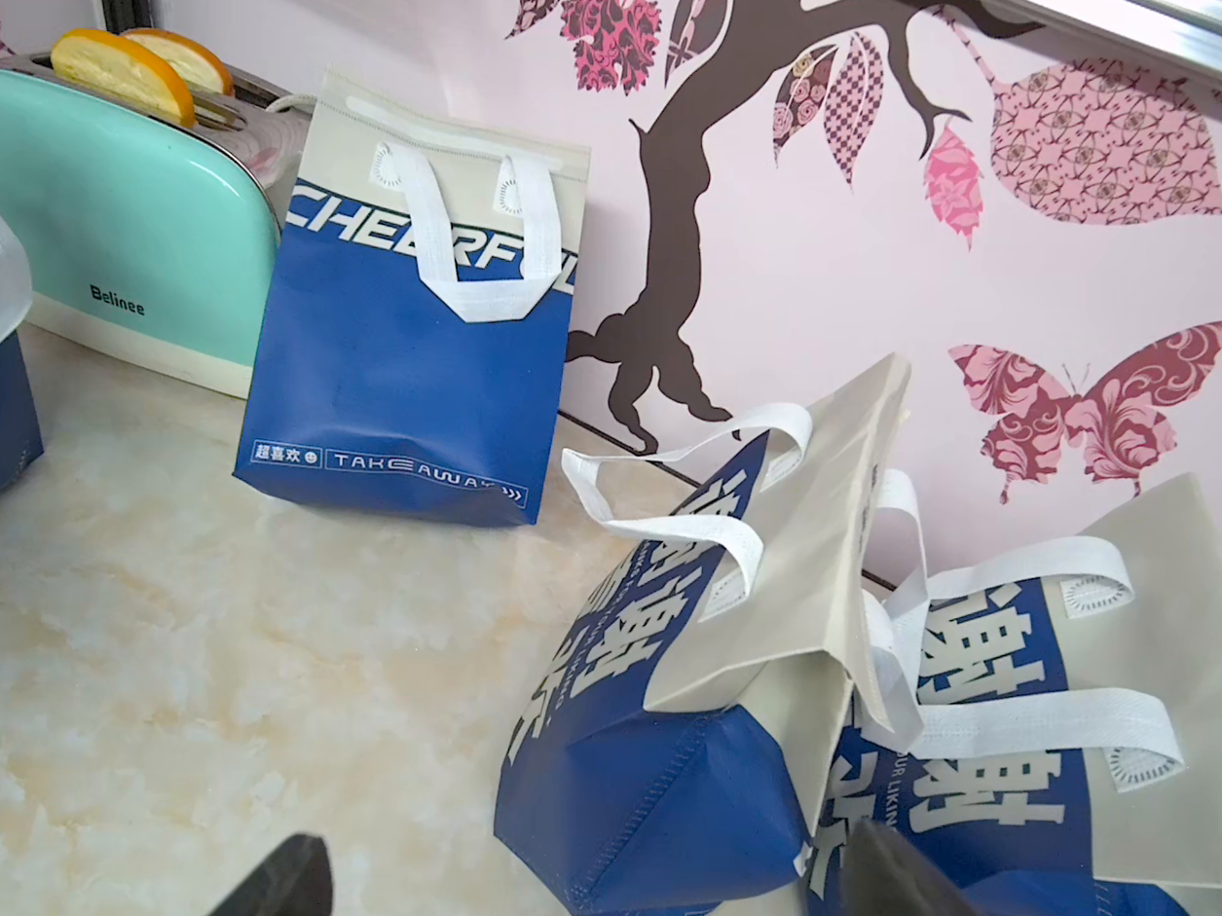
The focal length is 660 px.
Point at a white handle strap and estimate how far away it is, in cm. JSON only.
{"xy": [781, 417], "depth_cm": 31.6}
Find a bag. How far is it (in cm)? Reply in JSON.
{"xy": [411, 360], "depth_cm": 42.5}
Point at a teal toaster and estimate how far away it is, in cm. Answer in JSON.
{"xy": [138, 206], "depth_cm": 47.1}
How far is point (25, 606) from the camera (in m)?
0.399
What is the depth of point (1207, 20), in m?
0.372
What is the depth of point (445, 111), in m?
0.611
